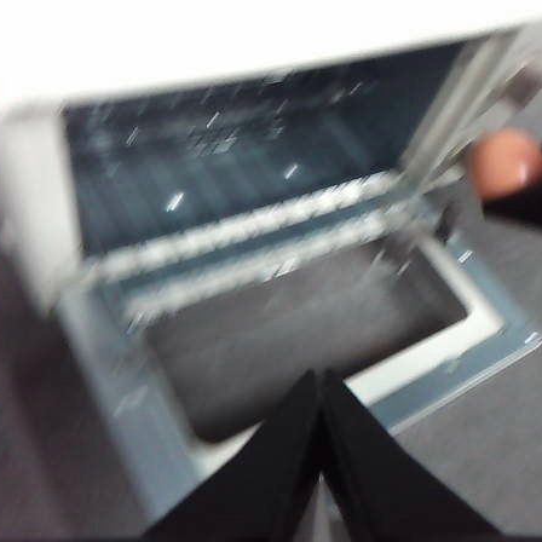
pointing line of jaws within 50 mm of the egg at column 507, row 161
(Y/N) N.
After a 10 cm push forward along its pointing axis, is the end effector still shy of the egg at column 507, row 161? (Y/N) Y.
